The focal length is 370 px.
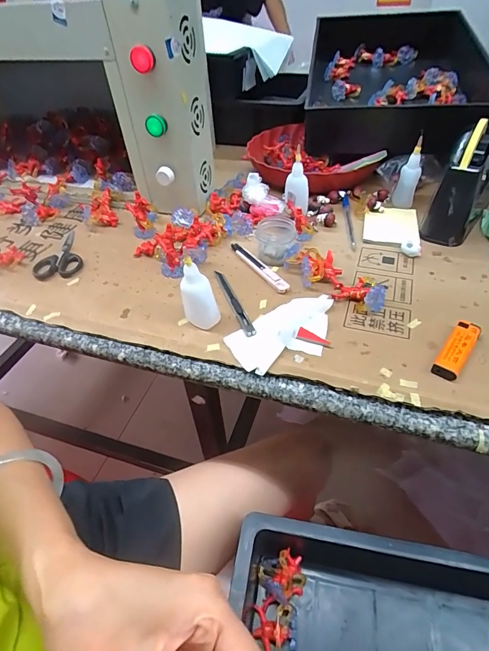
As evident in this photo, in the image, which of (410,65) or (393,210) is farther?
(410,65)

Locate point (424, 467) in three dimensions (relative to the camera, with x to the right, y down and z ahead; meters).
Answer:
(0.499, 0.395, 1.023)

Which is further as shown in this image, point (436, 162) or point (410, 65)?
point (410, 65)

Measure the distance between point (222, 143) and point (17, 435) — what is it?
77.9cm

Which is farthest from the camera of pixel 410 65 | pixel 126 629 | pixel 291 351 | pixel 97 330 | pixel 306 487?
pixel 410 65

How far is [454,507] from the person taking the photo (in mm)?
940

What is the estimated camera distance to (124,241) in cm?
59.8

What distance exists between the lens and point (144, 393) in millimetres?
1452

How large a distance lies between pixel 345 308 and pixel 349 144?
50.3cm

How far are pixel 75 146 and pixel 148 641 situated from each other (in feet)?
2.808

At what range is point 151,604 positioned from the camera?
171 millimetres

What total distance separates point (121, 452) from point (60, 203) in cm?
62.5

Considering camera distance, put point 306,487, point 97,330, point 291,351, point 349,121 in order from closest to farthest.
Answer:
1. point 291,351
2. point 97,330
3. point 306,487
4. point 349,121

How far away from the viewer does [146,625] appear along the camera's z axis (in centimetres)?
16.7

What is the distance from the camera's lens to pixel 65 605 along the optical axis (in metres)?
0.171

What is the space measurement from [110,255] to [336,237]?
13.66 inches

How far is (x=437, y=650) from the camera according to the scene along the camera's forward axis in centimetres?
40.7

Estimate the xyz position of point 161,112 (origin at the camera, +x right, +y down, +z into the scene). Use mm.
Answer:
(-119, -306, 530)

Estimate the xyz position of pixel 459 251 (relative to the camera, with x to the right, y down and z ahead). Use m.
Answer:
(0.301, -0.104, 0.516)

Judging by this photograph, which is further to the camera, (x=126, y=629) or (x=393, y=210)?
(x=393, y=210)

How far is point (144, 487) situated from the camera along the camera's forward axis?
472 mm

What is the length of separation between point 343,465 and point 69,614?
3.337 ft

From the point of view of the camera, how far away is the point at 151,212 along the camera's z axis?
24.10 inches
